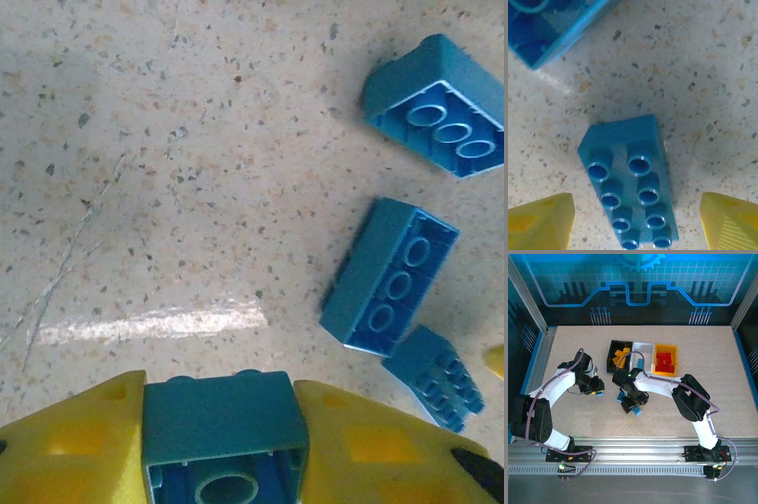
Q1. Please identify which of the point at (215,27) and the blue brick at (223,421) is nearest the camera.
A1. blue brick at (223,421)

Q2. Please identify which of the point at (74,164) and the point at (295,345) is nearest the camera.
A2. point at (74,164)

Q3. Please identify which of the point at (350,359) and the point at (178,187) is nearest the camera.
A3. point at (178,187)

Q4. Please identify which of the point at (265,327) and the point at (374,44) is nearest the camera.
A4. point at (374,44)

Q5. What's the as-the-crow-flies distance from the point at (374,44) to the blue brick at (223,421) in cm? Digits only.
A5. 14.8

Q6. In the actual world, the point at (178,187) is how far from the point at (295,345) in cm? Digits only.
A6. 9.6

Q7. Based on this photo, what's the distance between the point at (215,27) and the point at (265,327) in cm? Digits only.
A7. 12.0

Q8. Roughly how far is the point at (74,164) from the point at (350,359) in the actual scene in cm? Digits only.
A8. 16.3

